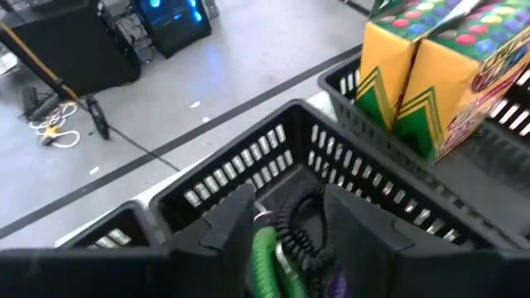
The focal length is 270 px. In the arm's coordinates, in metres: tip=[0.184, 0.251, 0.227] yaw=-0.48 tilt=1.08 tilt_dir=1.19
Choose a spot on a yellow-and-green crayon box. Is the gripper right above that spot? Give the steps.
Yellow-and-green crayon box: pixel (474, 56)
Where the gripper would land: (303, 248)
Error right in the picture ≈ 0.082 m
Error up in the picture ≈ 0.045 m
Picture right, in the arm's axes = (cos(yaw), sin(yaw)) = (cos(-0.48), sin(-0.48)) = (0.887, -0.462)
Picture up, in the arm's axes = (-sin(yaw), cos(yaw)) = (0.462, 0.887)
Move = error right × picture right + error up × picture up = 0.082 × (0.887, -0.462) + 0.045 × (0.462, 0.887) = (0.094, 0.002) m
New position = tip + move = (0.184, 0.251) + (0.094, 0.002) = (0.278, 0.253) m
Length of the move = √(0.094² + 0.002²) = 0.094 m
Lined up (within 0.02 m)? 0.094 ≥ 0.02, so no
